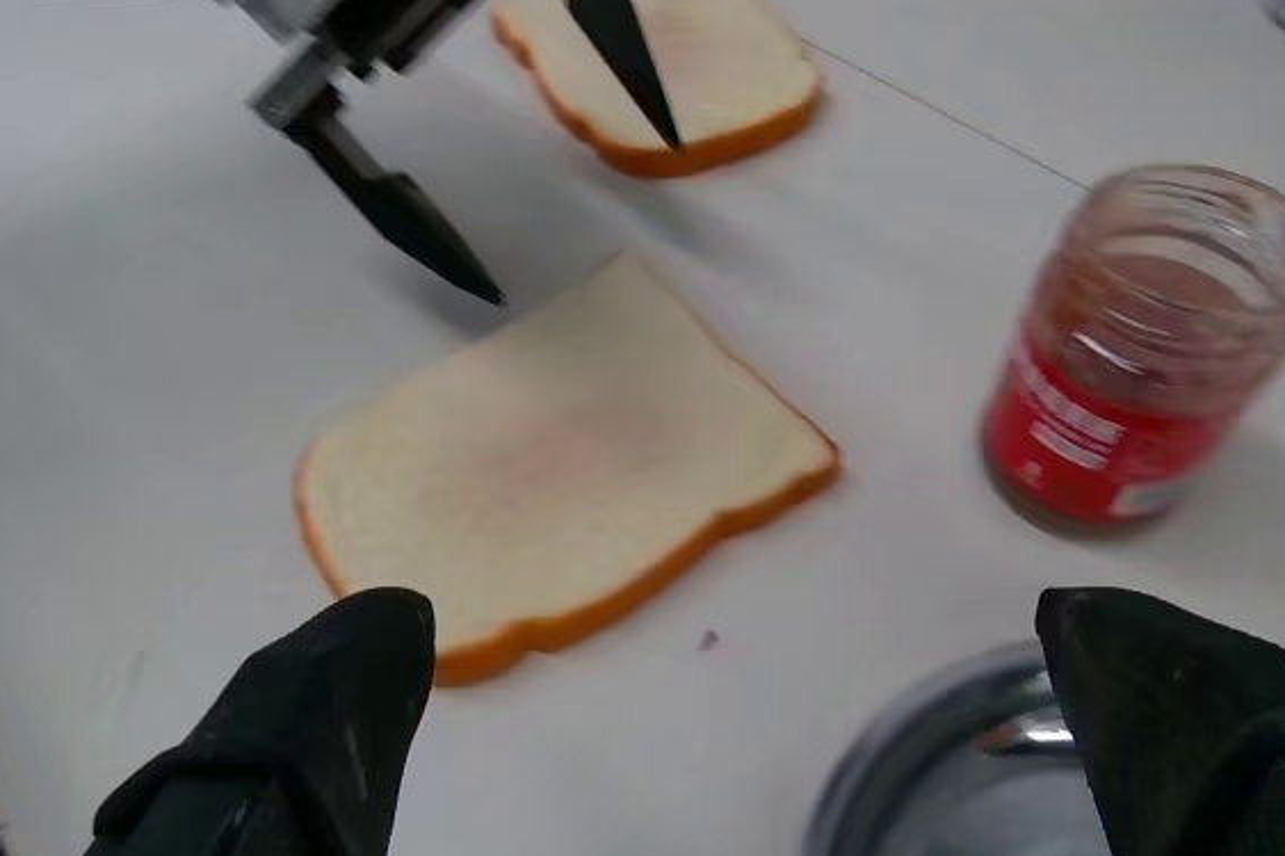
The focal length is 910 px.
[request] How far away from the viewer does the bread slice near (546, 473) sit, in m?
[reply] 0.256 m
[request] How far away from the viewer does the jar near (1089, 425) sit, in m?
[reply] 0.224 m
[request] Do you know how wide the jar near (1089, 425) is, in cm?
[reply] 5.7 cm
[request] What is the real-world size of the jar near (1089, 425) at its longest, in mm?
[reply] 94 mm
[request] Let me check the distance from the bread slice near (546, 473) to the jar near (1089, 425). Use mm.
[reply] 143 mm
